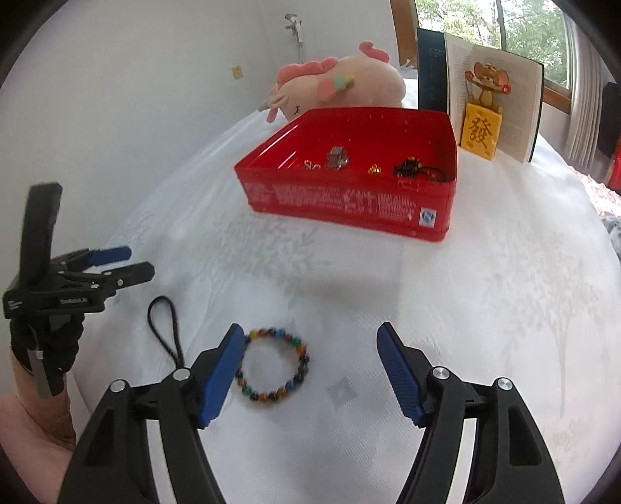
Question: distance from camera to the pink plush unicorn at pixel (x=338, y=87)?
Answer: 354 mm

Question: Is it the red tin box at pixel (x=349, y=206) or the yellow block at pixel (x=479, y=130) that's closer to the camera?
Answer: The red tin box

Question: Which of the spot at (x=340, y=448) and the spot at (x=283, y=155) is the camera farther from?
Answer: The spot at (x=283, y=155)

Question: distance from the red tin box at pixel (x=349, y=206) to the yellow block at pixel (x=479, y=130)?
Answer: 302 mm

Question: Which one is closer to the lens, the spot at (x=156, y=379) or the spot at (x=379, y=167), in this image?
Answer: The spot at (x=156, y=379)

